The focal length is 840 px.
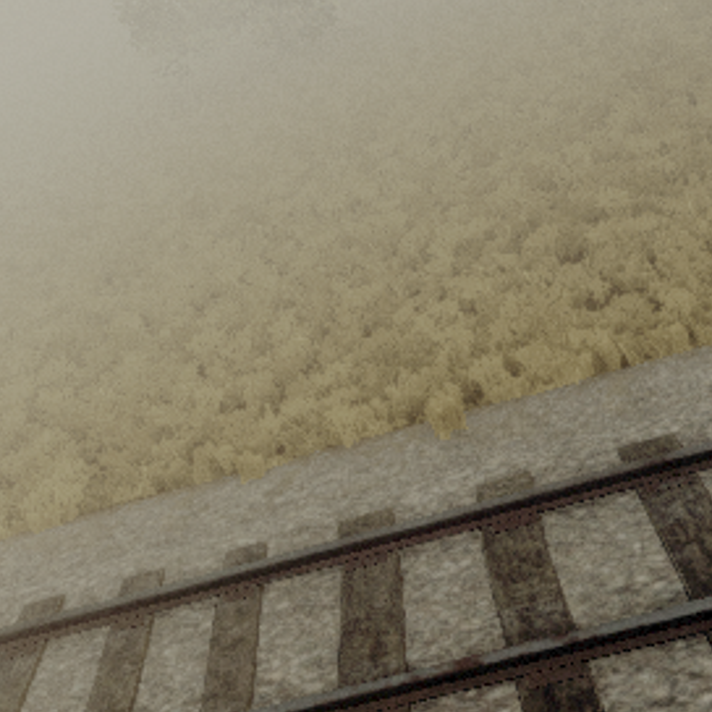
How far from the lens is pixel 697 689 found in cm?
603

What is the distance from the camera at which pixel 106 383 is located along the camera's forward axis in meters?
13.5

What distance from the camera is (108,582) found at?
8924 mm

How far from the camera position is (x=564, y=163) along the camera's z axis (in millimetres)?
15340

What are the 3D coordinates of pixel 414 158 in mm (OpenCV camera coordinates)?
(1298, -4403, 17887)

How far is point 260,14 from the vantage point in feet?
94.5

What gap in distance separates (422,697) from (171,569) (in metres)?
3.22

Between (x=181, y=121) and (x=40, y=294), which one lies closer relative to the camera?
(x=40, y=294)

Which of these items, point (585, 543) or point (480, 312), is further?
point (480, 312)

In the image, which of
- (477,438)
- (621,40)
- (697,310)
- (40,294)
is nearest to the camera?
(477,438)

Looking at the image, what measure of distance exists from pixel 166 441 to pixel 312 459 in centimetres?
253

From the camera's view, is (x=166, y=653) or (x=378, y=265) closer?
(x=166, y=653)

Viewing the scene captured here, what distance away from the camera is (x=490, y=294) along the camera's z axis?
37.5ft

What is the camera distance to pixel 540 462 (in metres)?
8.32

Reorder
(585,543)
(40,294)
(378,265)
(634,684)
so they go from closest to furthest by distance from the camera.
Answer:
(634,684), (585,543), (378,265), (40,294)

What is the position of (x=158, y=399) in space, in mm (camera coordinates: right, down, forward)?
(-2966, 558, 12916)

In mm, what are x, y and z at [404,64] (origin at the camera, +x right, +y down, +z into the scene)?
(1524, -9229, 25193)

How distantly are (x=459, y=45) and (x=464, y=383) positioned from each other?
16902mm

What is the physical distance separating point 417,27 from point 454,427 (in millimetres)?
23687

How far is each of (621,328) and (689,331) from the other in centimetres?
83

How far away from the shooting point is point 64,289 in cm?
1791

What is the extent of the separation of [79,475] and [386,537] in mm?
5031

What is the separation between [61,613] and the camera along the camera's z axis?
840 centimetres
